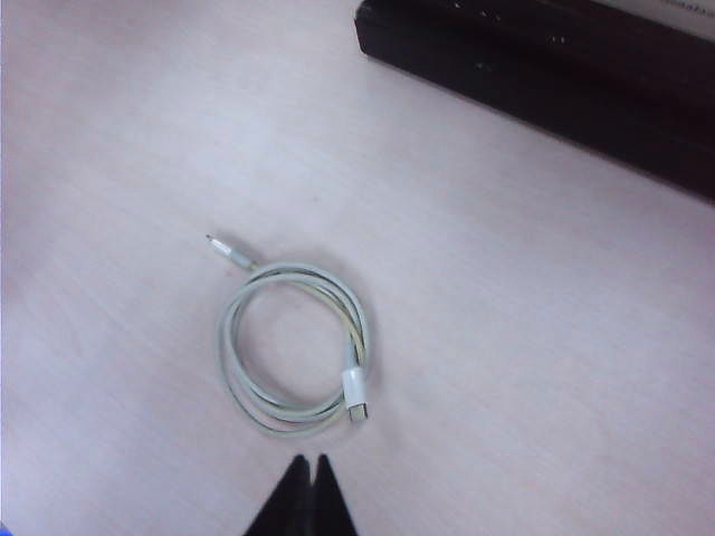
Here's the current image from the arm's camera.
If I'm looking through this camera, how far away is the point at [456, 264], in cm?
24.5 centimetres, roughly.
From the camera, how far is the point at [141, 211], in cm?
Roughly 29.9 centimetres from the viewpoint.
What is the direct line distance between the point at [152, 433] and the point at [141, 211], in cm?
Around 12.6 centimetres.
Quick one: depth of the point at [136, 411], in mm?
I'd estimate 268 millimetres.
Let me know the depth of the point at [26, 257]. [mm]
Maybe 312 millimetres.
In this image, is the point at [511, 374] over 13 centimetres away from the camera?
yes
